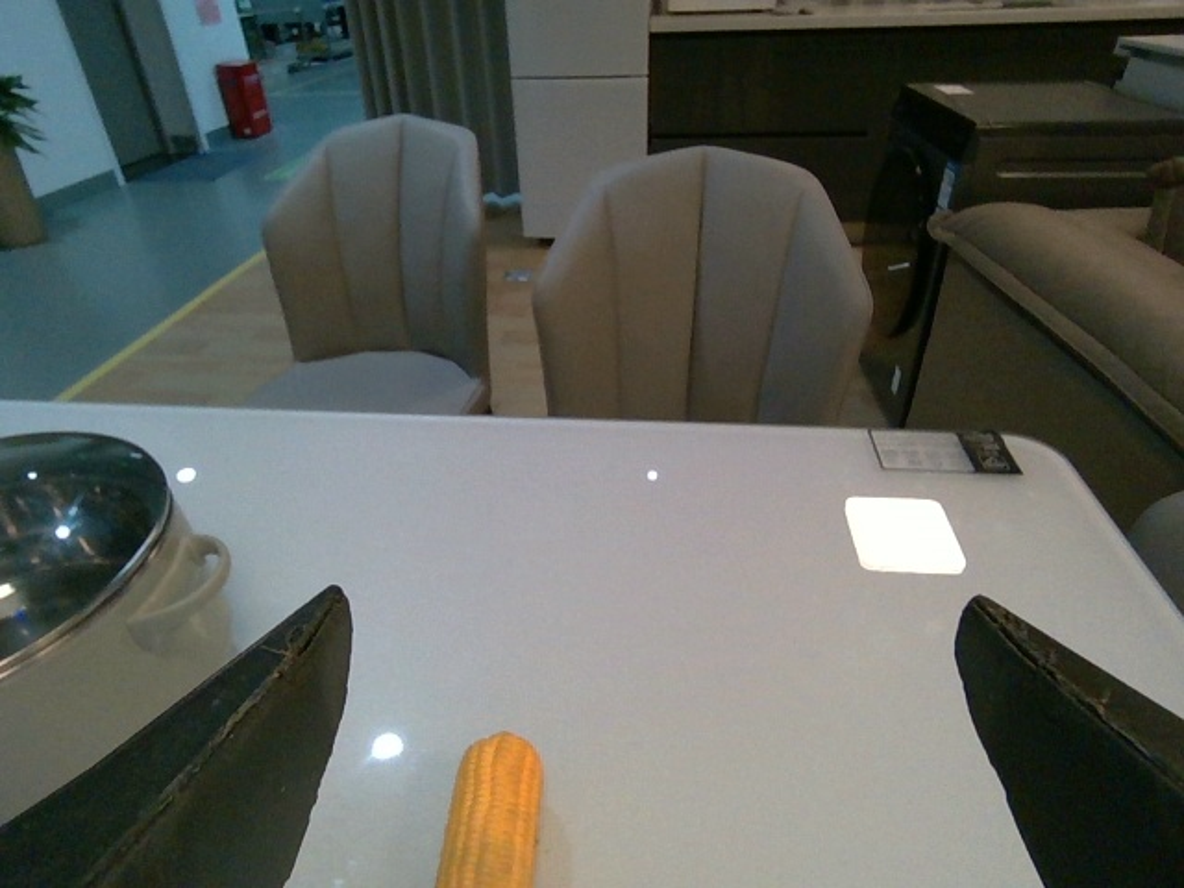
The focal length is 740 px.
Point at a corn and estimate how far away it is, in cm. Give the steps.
Pixel: (491, 814)
Endpoints: (451, 807), (541, 819)
Size in pixels = sqrt((541 - 451)^2 + (819 - 807)^2) = 91 px
Physical size ≈ 4.8 cm
Distance from the camera = focal length * physical size / size in pixels = 740 * 4.8 / 91 = 39.0 cm
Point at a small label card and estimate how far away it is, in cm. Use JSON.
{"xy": [946, 450], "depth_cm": 76.8}
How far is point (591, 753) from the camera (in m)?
0.47
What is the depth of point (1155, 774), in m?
0.07
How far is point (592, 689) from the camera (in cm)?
51.4
